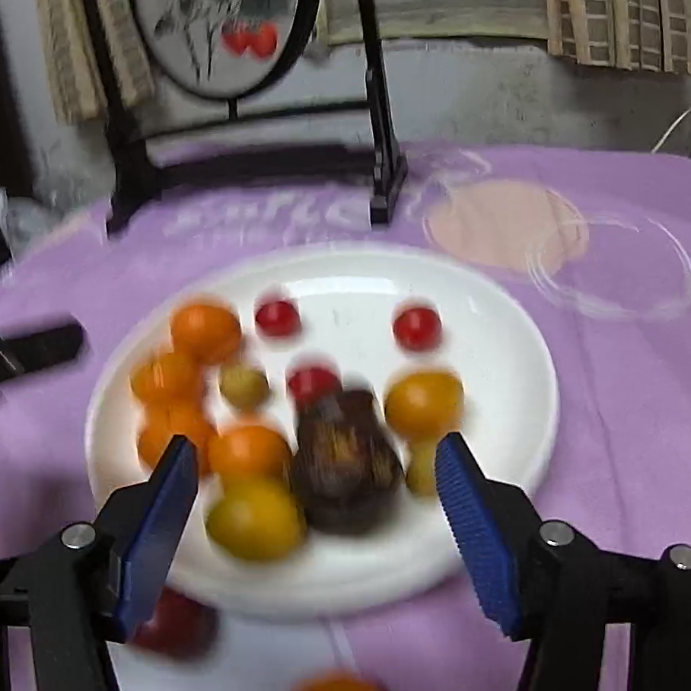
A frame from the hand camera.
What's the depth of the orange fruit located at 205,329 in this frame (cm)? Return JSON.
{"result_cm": 28.1}
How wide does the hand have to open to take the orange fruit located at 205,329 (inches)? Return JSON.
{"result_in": 1.7}
